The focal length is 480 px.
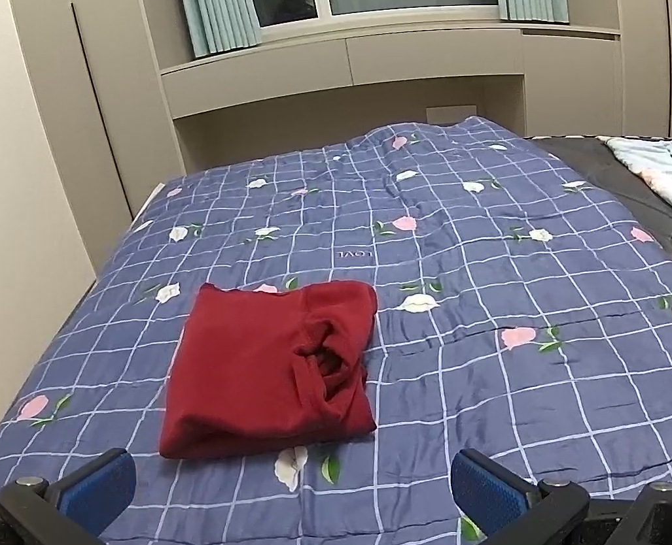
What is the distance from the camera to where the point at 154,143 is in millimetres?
1801

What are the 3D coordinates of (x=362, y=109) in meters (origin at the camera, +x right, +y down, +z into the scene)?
(0.126, -0.720, 2.075)

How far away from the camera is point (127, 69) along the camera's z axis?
1.654 metres

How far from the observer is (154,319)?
0.681 metres

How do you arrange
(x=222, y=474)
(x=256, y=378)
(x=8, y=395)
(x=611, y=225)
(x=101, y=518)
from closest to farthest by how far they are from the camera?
(x=101, y=518) < (x=222, y=474) < (x=256, y=378) < (x=611, y=225) < (x=8, y=395)

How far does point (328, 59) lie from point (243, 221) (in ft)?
3.340

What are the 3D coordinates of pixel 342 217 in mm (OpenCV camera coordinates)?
(13, -104, 921)

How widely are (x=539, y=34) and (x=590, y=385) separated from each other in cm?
170.8

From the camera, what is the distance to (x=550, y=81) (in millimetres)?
1733

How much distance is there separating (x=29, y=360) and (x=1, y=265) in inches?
14.00

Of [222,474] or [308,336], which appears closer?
[222,474]

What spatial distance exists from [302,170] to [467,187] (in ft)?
1.463

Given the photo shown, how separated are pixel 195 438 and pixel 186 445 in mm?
13

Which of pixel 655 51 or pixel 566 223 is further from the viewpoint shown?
pixel 655 51

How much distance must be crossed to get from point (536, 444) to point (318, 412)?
0.195 meters

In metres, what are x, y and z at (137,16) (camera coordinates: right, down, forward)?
(-0.713, -0.996, 1.563)

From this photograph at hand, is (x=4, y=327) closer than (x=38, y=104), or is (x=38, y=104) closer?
(x=4, y=327)

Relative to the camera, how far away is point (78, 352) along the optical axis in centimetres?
62.6

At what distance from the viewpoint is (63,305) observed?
1748 millimetres

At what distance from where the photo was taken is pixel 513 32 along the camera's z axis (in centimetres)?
164.6

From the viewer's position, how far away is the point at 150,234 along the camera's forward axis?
994 millimetres

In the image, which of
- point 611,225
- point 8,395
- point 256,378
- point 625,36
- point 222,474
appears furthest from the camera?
point 625,36

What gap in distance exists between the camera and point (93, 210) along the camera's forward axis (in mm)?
1911
